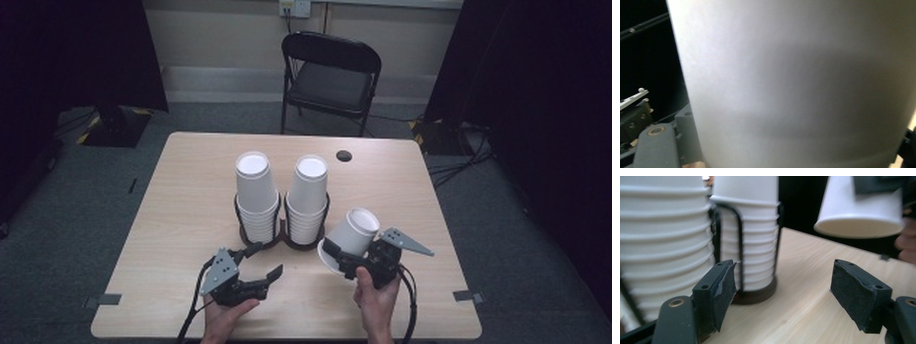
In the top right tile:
Need depth of the spot at pixel (635, 44) from the camera. Give it in centimetres. Just the number.
96.0

What's the camera depth reading for the spot at pixel (667, 25)? Give it in centimetres. Just the number.
105.0

From this vantage point, how far off is the spot at pixel (631, 126)? Give it in centimetres. Just the number.
21.0

Quick one: depth of the spot at pixel (640, 30)? Give it in centimetres. Just the number.
96.5

Compared to the spot at pixel (632, 138), how much farther from the lens is the spot at pixel (643, 48)? Give it in centimetres. Just the number.
77.3

